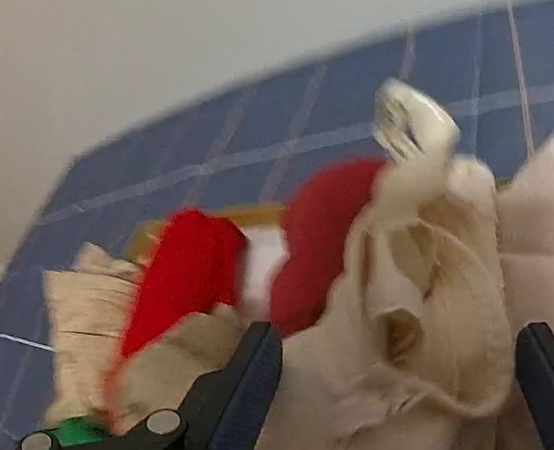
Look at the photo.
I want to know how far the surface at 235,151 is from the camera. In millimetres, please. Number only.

405

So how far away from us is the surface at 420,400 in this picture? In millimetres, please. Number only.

101

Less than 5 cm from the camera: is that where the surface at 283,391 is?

No.

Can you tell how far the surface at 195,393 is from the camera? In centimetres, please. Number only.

9.0

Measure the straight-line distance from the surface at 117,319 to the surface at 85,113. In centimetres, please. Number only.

50.0

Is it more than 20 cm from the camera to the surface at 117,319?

Yes.

